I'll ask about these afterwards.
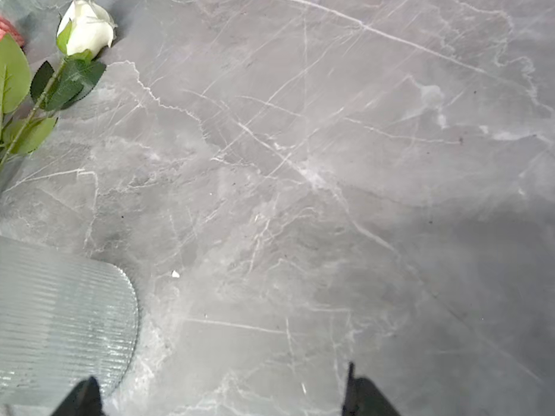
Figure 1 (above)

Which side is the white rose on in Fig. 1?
left
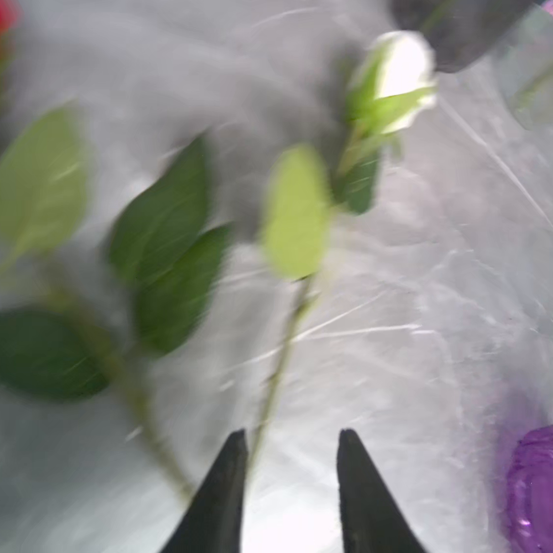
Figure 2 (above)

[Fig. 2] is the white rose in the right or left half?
right
